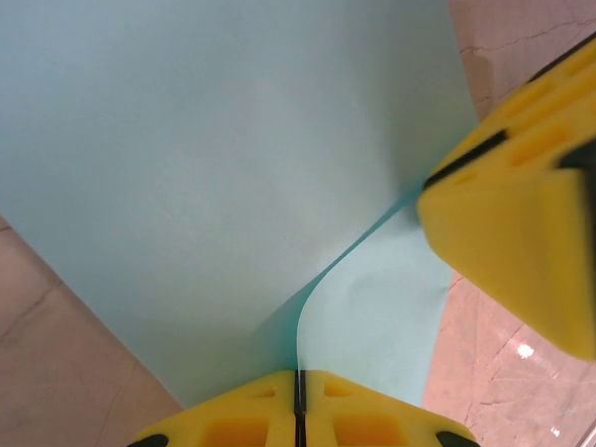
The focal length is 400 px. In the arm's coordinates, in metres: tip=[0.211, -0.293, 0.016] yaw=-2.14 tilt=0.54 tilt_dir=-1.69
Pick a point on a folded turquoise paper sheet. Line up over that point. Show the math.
Folded turquoise paper sheet: at (212, 169)
Spot straight below the gripper: (296, 387)
Offset right in the picture ~ -0.018 m
Offset up in the picture ~ 0.052 m
Picture right, in the arm's axes = (cos(yaw), sin(yaw)) = (cos(-2.14), sin(-2.14)) = (-0.539, -0.842)
Picture up, in the arm's axes = (-sin(yaw), cos(yaw)) = (0.842, -0.539)
Move = offset right * picture right + offset up * picture up = -0.018 * (-0.539, -0.842) + 0.052 * (0.842, -0.539) = (0.053, -0.013) m
Goal = tip + move = (0.211, -0.293) + (0.053, -0.013) = (0.264, -0.306) m
Distance to move = sqrt(0.053**2 + (-0.013)**2) = 0.055 m
Lined up to begin with (within 0.02 m)? 0.055 >= 0.02, so no
